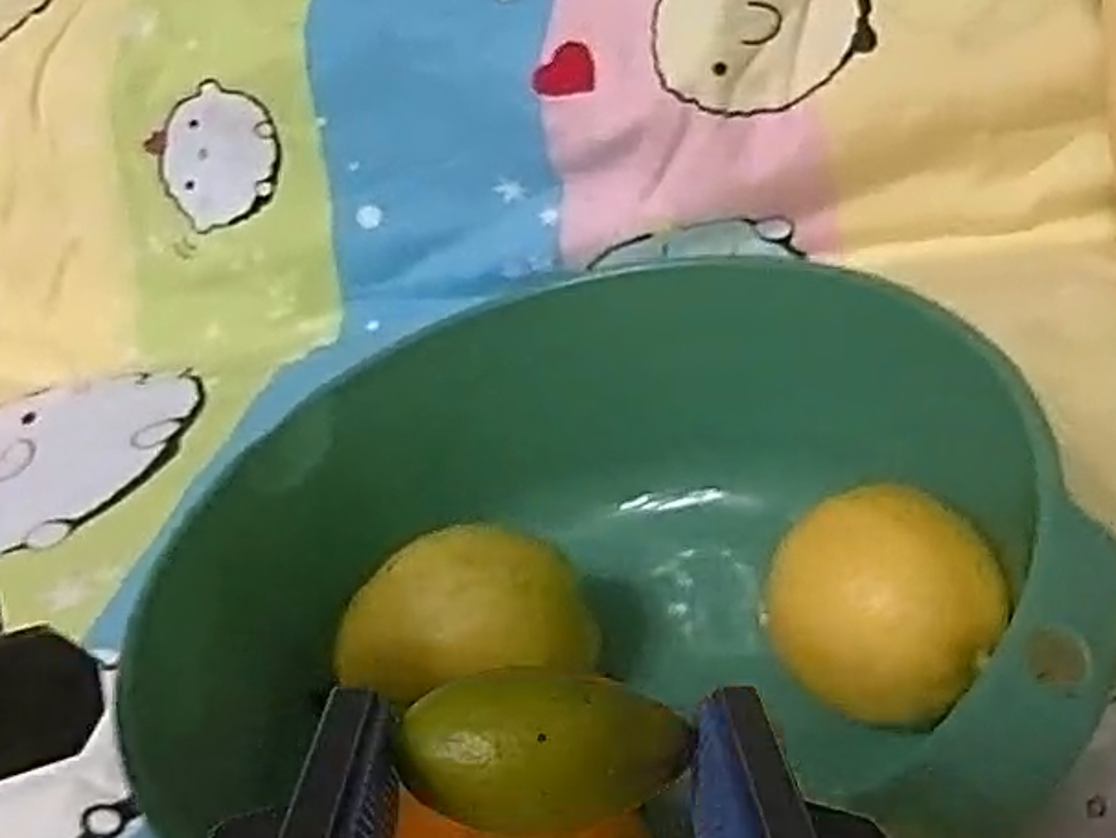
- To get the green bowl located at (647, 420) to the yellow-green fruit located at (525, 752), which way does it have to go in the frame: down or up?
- Down.
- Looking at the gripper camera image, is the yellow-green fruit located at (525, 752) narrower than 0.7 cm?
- No.
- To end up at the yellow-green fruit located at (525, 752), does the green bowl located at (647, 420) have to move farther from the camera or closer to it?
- Closer.
